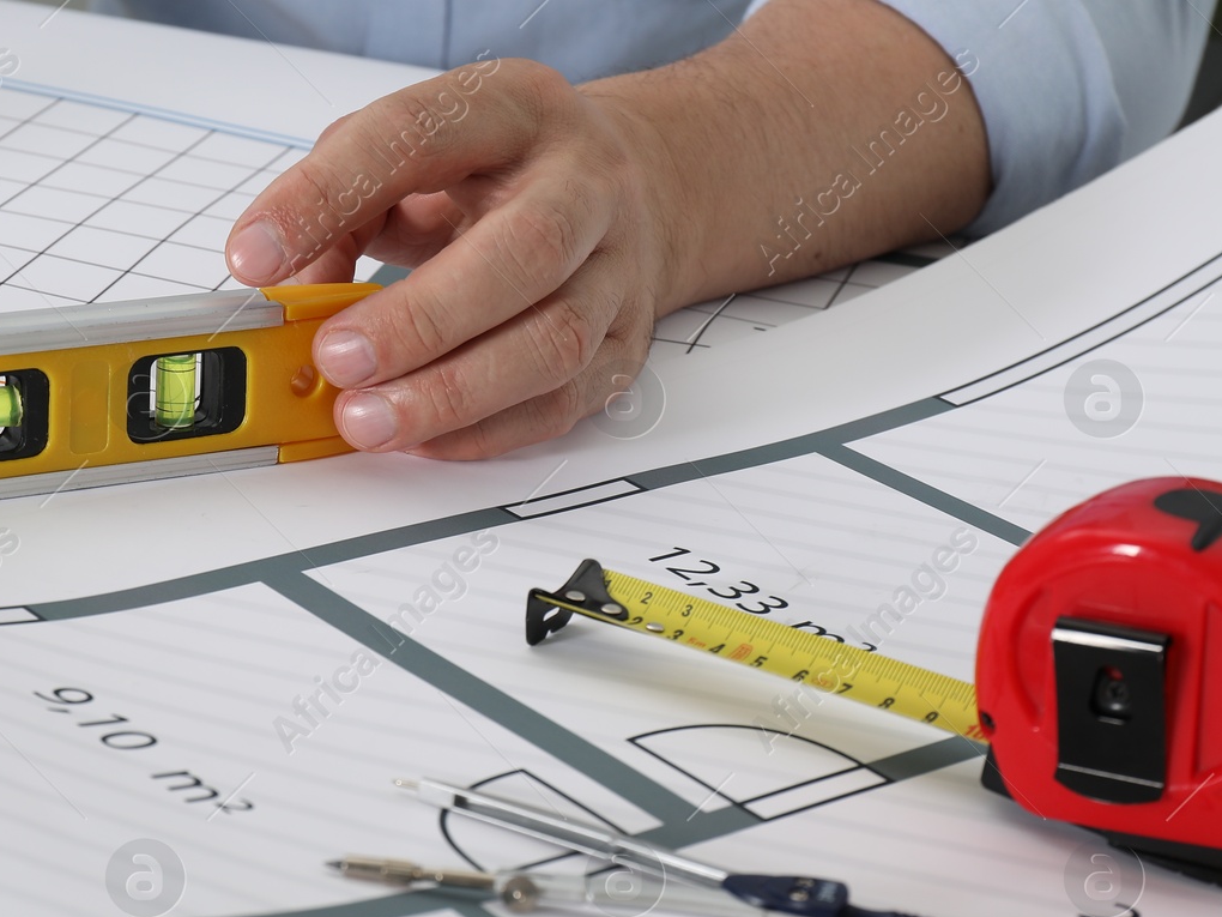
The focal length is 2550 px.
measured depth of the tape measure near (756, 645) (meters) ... 0.53
